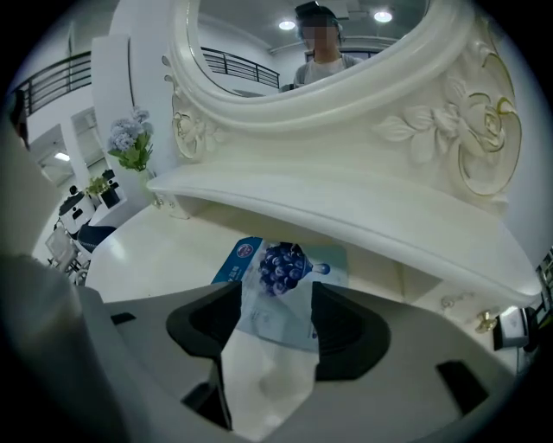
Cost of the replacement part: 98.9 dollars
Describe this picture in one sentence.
A black two-fingered gripper is held over a blue packet with dark round berries pictured on it, lying on an ornate cream-white dressing table with a mirror.
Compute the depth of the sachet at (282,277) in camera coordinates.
0.143 metres.
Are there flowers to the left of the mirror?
Yes, pale blue ones.
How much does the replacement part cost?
The replacement part costs 98.9 dollars.
